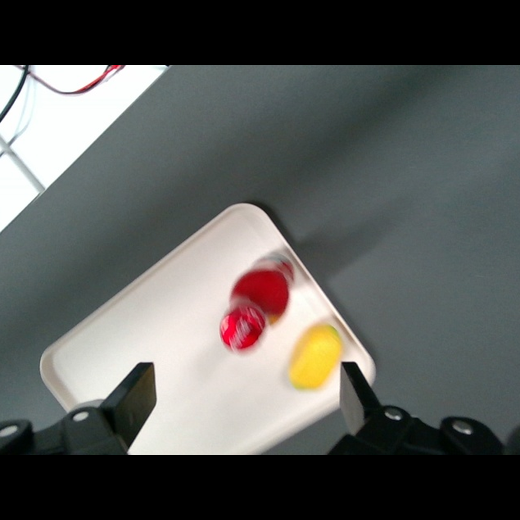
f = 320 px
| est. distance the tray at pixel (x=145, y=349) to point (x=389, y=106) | 407 millimetres |
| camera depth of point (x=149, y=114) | 367 millimetres |
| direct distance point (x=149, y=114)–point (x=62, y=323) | 290 millimetres |
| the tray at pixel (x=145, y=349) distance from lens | 406 millimetres |
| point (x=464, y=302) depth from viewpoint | 354 millimetres |
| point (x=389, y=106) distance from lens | 335 millimetres |
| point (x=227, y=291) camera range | 382 millimetres |
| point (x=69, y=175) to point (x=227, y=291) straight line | 240 millimetres |
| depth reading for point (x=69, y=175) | 388 millimetres |
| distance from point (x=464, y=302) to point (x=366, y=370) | 137 millimetres |
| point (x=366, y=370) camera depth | 375 millimetres |
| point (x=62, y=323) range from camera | 416 millimetres |
